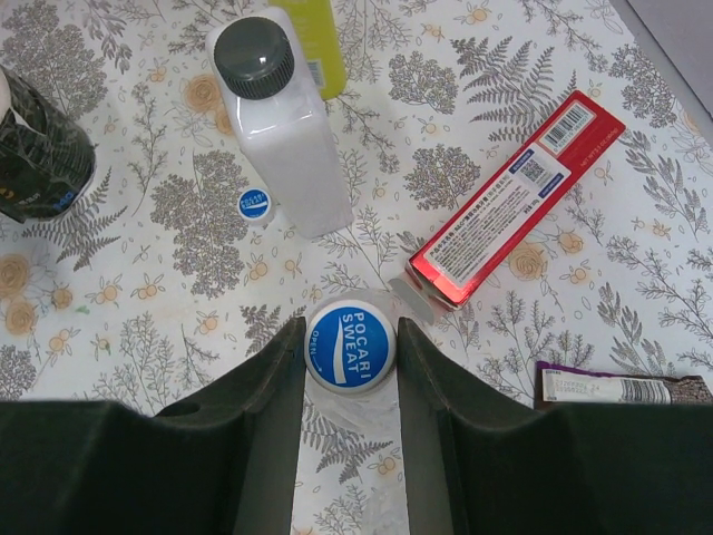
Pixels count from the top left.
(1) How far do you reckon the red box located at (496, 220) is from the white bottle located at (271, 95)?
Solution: 7.2in
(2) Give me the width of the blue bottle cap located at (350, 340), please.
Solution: 1.1in
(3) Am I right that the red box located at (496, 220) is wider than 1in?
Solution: Yes
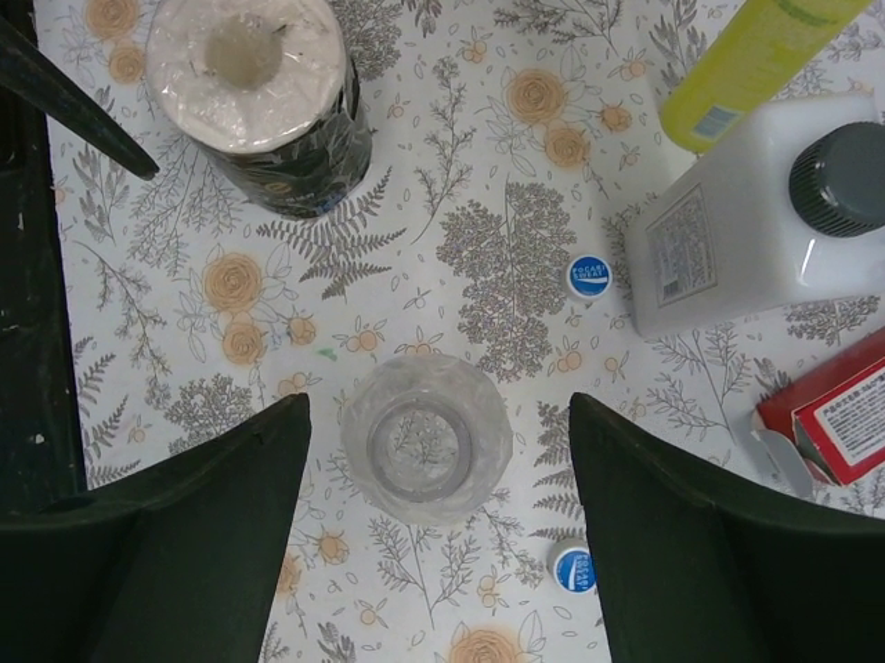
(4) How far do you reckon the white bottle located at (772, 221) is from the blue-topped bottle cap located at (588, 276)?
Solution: 5.8in
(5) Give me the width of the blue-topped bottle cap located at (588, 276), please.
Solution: 1.1in
